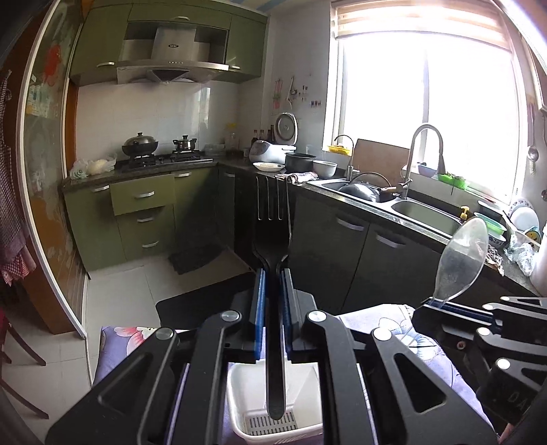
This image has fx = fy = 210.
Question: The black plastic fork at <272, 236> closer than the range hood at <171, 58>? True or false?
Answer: true

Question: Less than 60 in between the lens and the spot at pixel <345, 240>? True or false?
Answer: true

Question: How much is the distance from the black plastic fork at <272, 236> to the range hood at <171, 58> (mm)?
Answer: Just about 1927 mm.

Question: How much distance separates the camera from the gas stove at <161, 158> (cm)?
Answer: Maybe 156.2 cm.

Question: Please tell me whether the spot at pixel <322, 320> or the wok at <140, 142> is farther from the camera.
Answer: The wok at <140, 142> is further away.

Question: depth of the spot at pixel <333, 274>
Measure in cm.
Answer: 93.6 cm, roughly.

